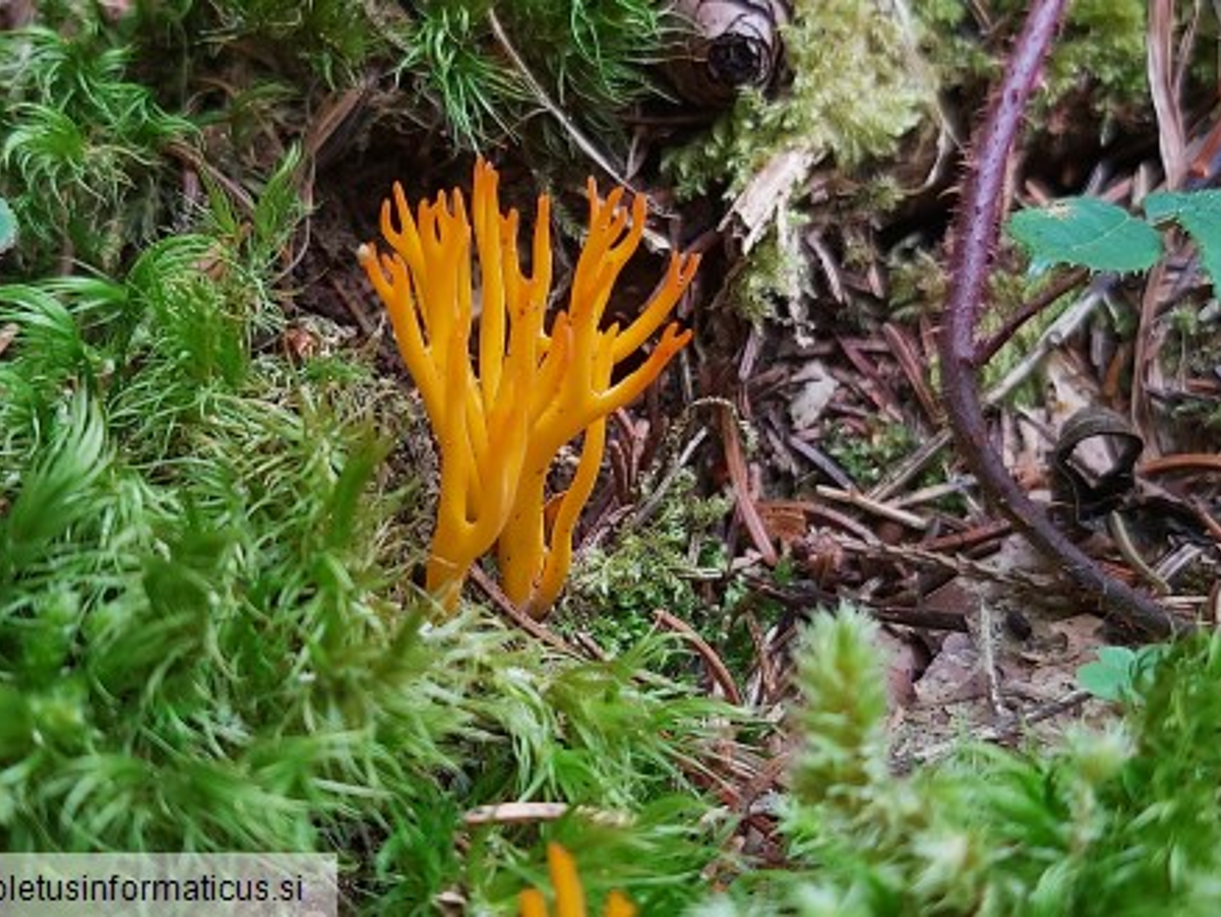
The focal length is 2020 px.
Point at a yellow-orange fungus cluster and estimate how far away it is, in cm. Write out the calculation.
Pixel: (511, 369)
Edge pixels: (483, 163), (517, 603)
Size in pixels = sqrt((517 - 483)**2 + (603 - 163)**2) = 441 px
Real size ~ 5.1 cm
Depth = focal length * real size / size in pixels = 2020 * 5.1 / 441 = 23.4 cm
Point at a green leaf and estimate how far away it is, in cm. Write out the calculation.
Pixel: (1088, 235)
Edge pixels: (1010, 224), (1161, 246)
Size in pixels = sqrt((1161 - 1010)**2 + (246 - 224)**2) = 153 px
Real size ~ 1.9 cm
Depth = focal length * real size / size in pixels = 2020 * 1.9 / 153 = 25.1 cm
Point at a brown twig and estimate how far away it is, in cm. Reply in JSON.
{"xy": [1214, 466], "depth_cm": 27.2}
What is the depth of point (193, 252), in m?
0.255
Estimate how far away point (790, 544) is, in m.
0.273
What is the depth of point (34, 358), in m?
0.236
